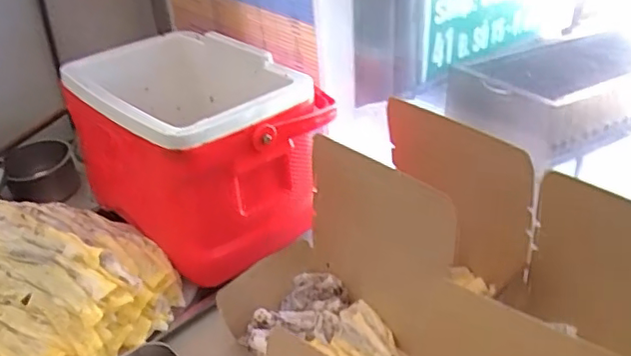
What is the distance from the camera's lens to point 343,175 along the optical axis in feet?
2.05

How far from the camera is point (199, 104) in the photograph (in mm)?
870

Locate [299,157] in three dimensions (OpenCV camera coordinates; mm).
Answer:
(-20, -25, 715)

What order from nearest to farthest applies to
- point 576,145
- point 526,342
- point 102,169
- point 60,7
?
point 526,342 → point 102,169 → point 60,7 → point 576,145

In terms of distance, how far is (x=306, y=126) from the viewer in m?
0.70

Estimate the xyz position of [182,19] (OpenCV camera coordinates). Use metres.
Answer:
(-0.221, -0.262, 0.983)

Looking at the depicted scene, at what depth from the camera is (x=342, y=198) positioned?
0.64m

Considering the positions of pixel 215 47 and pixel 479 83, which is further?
pixel 479 83

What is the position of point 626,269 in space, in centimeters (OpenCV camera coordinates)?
(30.1, 8.9, 57.6)

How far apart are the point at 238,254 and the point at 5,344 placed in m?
0.26

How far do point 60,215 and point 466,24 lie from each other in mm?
1452

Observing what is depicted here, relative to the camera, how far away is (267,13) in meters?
0.80

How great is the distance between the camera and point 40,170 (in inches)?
36.44

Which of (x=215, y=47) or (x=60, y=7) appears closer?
(x=215, y=47)

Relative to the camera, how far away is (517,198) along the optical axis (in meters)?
0.61

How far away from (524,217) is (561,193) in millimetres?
67

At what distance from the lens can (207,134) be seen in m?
0.61

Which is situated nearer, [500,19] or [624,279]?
[624,279]

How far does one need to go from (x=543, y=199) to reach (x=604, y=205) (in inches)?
2.21

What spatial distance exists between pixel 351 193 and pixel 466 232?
162 mm

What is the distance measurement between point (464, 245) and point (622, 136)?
1117 millimetres

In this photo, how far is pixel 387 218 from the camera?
1.970 feet

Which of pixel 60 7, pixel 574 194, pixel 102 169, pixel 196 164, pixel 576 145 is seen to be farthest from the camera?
pixel 576 145
